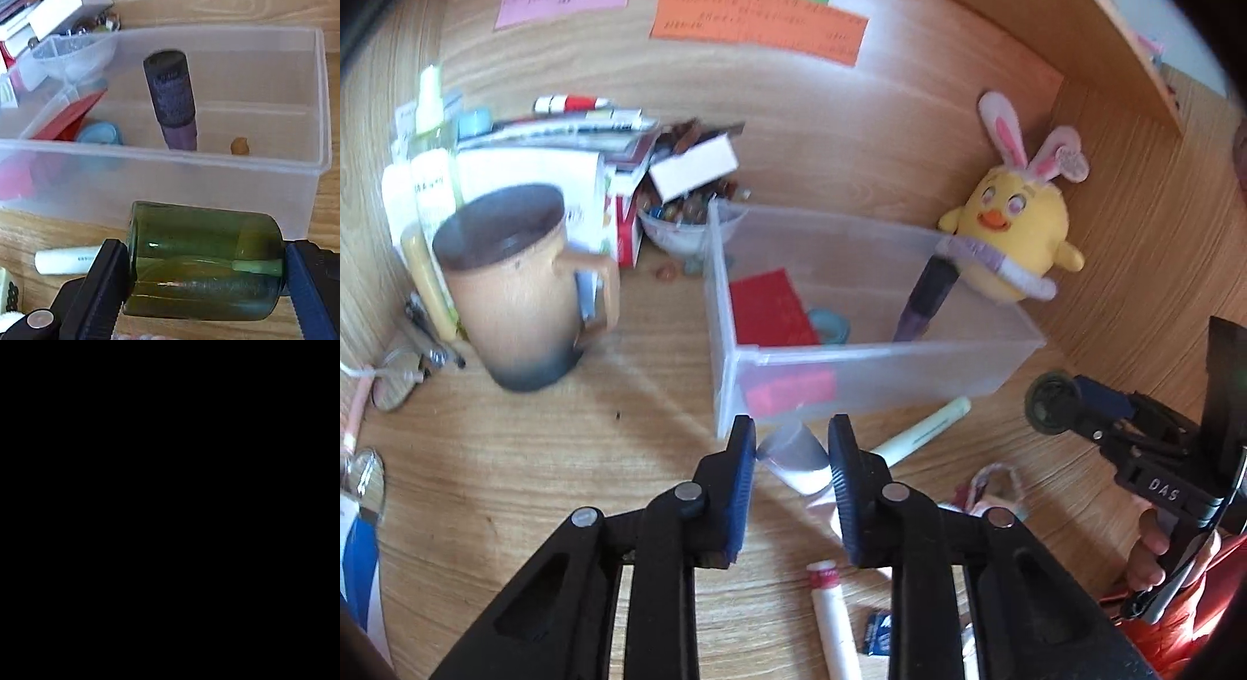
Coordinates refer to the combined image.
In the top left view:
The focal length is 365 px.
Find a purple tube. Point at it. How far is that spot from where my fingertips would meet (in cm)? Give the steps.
Where the fingertips would meet: pixel (207, 259), depth ≈ 12.9 cm
Purple tube: pixel (172, 98), depth ≈ 21.7 cm
Ahead = object depth - fingertip depth = 21.7 - 12.9 = 8.8 cm
Right of the fingertips ≈ -2.0 cm
Down from the fingertips ≈ -7.3 cm
Straight-line distance = √(ahead² + right² + down²) = √(8.8² + (-2.0)² + (-7.3)²) = 11.6 cm
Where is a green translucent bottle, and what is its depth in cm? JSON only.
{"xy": [205, 260], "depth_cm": 10.9}
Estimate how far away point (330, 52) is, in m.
0.383
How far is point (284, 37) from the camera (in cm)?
27.1
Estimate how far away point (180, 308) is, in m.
0.110
